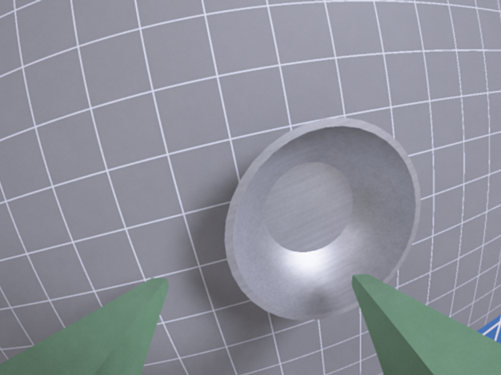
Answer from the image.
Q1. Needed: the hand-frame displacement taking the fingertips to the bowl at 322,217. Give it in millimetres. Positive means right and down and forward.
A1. [29, -18, 28]

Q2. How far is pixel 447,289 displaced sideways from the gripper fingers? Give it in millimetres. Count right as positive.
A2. 133

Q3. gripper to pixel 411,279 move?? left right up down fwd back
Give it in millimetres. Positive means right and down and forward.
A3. [95, 31, 49]

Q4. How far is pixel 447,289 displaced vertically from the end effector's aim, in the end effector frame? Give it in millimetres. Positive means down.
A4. 48

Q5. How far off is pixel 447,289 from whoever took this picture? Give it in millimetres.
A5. 196

